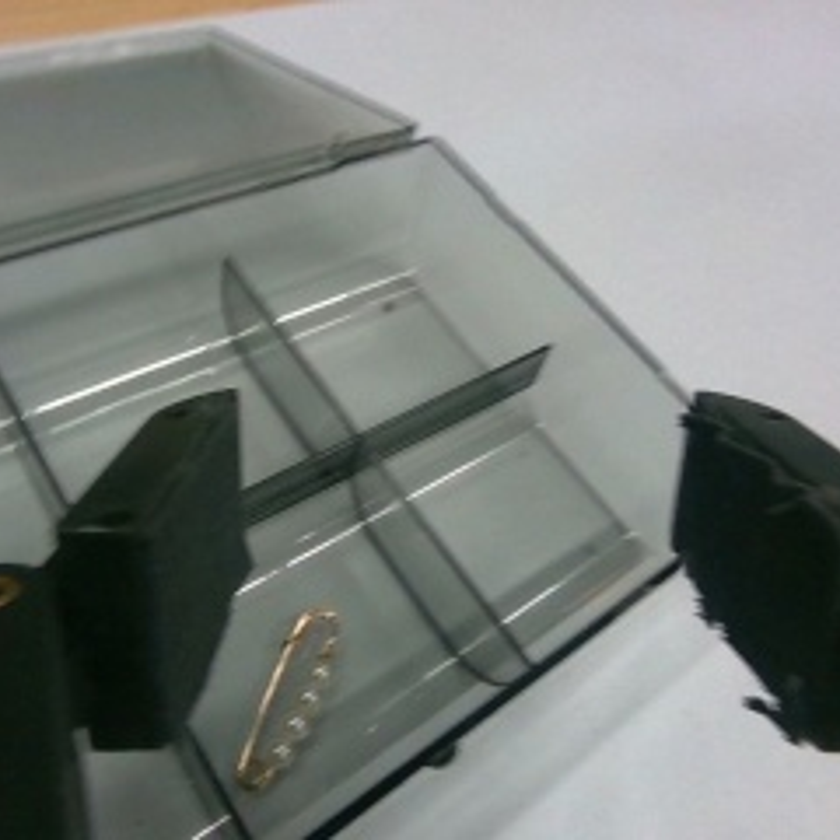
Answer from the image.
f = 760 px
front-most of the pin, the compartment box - the pin
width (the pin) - 1.2 centimetres
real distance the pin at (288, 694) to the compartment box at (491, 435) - 8.7 centimetres
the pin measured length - 3.8 centimetres
